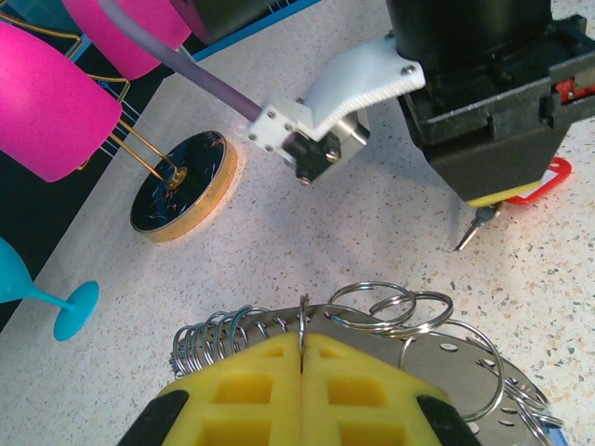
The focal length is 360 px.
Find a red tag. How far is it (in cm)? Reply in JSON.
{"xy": [559, 171], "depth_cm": 20.5}
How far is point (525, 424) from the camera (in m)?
0.158
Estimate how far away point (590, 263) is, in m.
0.182
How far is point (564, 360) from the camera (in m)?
0.167
